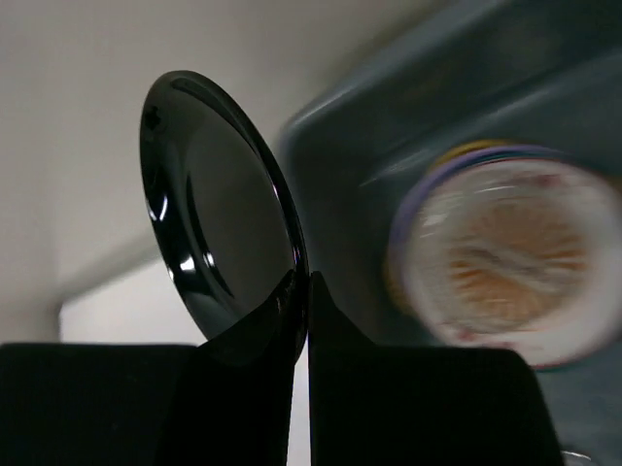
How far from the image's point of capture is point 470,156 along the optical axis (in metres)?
0.379

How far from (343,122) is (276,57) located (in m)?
0.091

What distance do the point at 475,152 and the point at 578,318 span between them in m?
0.175

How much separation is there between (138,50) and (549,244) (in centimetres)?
36.5

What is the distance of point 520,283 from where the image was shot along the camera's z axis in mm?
346

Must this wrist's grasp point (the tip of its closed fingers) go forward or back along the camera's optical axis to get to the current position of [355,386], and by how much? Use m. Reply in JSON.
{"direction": "back", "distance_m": 0.118}

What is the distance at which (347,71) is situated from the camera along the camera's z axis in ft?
1.138

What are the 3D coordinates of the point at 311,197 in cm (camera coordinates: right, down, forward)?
(-0.9, -3.5, 41.5)

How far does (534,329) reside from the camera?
0.330 metres

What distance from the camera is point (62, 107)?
0.963ft

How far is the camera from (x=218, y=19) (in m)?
0.260

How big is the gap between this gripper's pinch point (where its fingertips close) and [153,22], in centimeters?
21.1

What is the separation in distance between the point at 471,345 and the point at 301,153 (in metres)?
0.248

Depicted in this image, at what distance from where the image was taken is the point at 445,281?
1.258 ft

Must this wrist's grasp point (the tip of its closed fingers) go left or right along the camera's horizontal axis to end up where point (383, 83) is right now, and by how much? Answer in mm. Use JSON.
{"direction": "right", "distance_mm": 61}

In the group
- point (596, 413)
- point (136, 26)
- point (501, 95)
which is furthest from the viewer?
point (501, 95)

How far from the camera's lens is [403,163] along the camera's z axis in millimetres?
450

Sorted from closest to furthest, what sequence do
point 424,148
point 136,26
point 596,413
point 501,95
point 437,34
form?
point 136,26, point 437,34, point 596,413, point 501,95, point 424,148

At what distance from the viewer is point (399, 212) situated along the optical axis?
0.439m

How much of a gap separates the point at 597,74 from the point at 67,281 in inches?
31.75

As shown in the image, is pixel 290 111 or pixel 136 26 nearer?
pixel 136 26

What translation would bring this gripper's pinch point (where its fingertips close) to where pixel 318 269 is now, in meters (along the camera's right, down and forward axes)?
(0.004, 0.021, 0.245)

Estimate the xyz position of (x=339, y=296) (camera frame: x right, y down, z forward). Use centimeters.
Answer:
(2.1, 7.1, 40.8)

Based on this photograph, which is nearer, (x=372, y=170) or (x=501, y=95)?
(x=501, y=95)

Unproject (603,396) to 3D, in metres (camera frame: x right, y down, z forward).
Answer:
(0.249, 0.147, 0.332)

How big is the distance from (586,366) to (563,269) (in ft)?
0.312

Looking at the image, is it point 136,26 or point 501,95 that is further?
point 501,95
